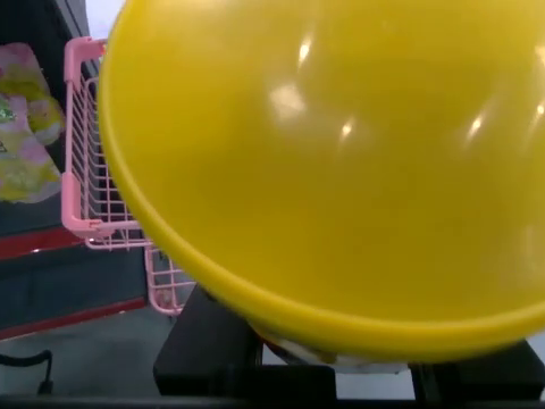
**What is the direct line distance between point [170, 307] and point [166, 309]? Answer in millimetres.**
13

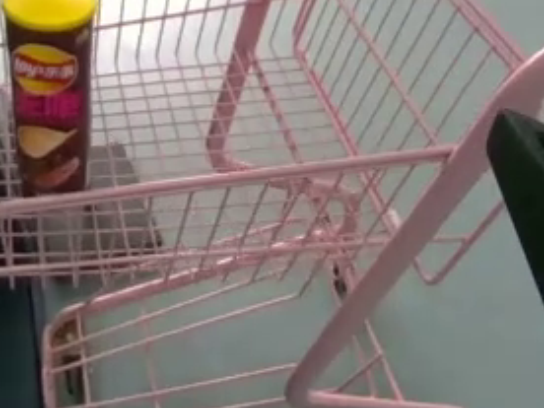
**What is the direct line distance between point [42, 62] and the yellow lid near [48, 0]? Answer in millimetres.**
45

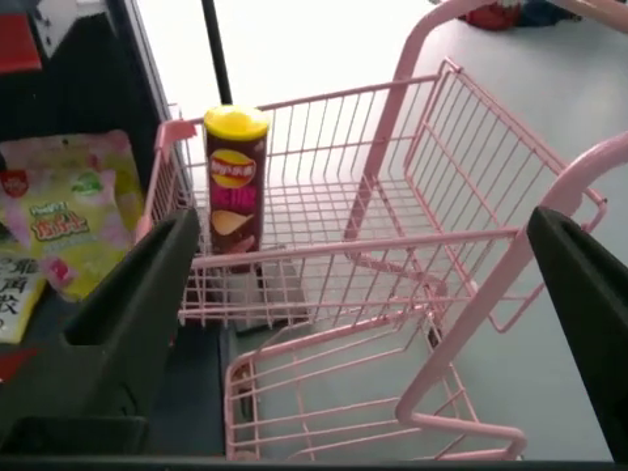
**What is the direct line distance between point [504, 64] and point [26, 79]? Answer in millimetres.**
2764

